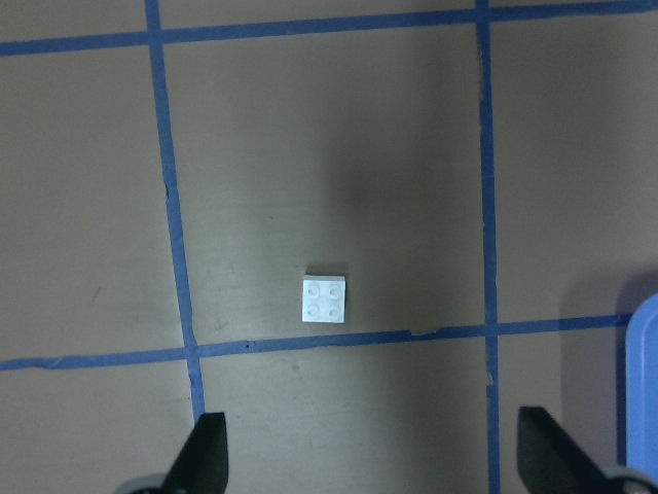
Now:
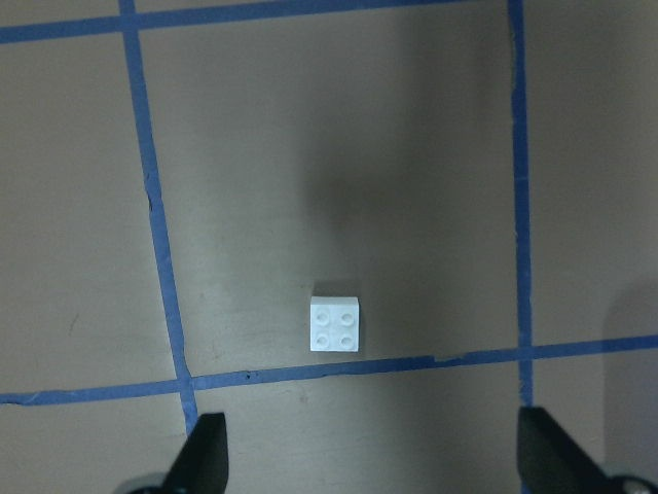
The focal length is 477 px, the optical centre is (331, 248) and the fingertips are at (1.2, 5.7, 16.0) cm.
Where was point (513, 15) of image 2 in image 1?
[481, 37]
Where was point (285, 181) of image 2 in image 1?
[285, 175]
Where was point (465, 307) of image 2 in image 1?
[438, 287]
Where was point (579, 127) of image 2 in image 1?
[537, 133]
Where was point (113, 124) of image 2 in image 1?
[137, 123]
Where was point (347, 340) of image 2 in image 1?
[334, 312]
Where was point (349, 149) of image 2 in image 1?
[341, 148]
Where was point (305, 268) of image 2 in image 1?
[301, 250]
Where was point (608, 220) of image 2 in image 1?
[562, 215]
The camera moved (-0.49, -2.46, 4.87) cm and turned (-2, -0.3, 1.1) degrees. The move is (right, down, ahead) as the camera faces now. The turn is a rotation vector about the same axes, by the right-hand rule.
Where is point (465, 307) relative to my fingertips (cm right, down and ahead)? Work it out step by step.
Same point in image 1: (438, 287)
Lens distortion: small
Without the rotation = (438, 287) rotated by (2, 0.3, -1.1) degrees = (441, 268)
Parallax in y = 268 − 307 = -39 px
Pixels from centre = 268 − 248 = 20 px
Depth = (focal length × move down − pixels from centre × move ahead) / parallax = (477 × (-2.46) − 20 × 4.87) / (-39) = (-1173.42 − 97.4) / (-39) = -1270.82 / (-39) = 32.6 cm
Right of the camera = (x − centre x) × depth / focal length = (465 − 331) × 32.6 / 477 = 9.2 cm
Down from the camera = (y − centre y) × depth / focal length = (307 − 248) × 32.6 / 477 = 4.0 cm
Offset = (right, down, depth) − fingertips = (9.2, 4.0, 32.6) − (1.2, 5.7, 16.0) = (8.0, -1.7, 16.6) cm
Would closing now pinch that exact spot? no
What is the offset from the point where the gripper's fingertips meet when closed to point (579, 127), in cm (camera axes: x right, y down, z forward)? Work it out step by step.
Same point in image 1: (537, 133)
Lens distortion: small
Without the rotation = (537, 133) rotated by (2, 0.3, -1.1) degrees = (539, 111)
Parallax in x = 539 − 579 = -40 px
Pixels from centre = 539 − 331 = 208 px
Depth = (focal length × move right − pixels from centre × move ahead) / parallax = (477 × (-0.49) − 208 × 4.87) / (-40) = (-233.73 − 1012.96) / (-40) = -1246.69 / (-40) = 31.2 cm
Right of the camera = (x − centre x) × depth / focal length = (579 − 331) × 31.2 / 477 = 16.2 cm
Down from the camera = (y − centre y) × depth / focal length = (127 − 248) × 31.2 / 477 = -7.9 cm
Offset = (right, down, depth) − fingertips = (16.2, -7.9, 31.2) − (1.2, 5.7, 16.0) = (15.0, -13.6, 15.2) cm
Would closing now pinch that exact spot? no
